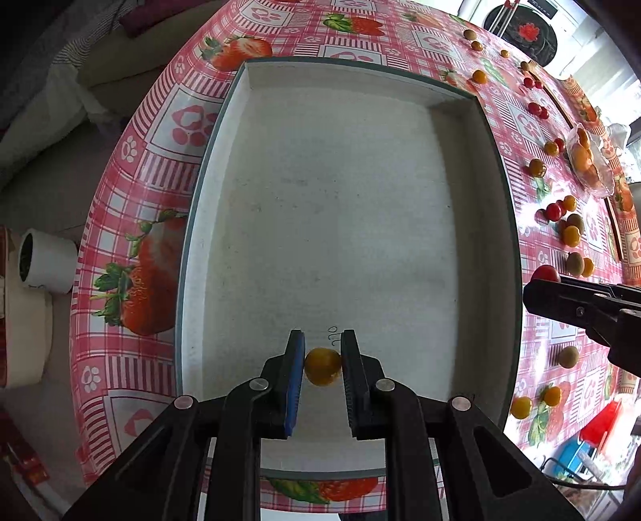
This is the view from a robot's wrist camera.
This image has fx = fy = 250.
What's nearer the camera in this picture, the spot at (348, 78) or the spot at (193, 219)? The spot at (193, 219).
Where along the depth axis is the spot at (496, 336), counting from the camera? Roughly 145 mm.
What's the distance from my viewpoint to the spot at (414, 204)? Roughly 164 mm.
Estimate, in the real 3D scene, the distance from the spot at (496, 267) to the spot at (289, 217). Roughly 155 mm.
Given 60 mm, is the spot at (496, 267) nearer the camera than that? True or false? False.
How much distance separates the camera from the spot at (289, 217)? Roughly 157 mm.
